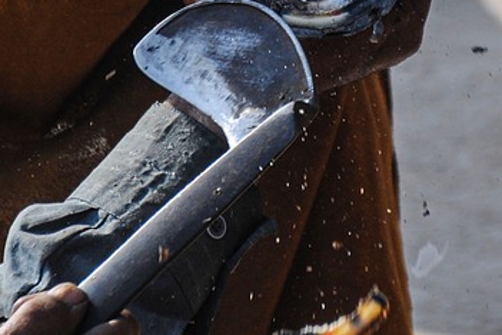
Operator: Hey, which is nearer the camera, the falling debris particle located at 331,332 or the curved steel blade?
Robot: The curved steel blade
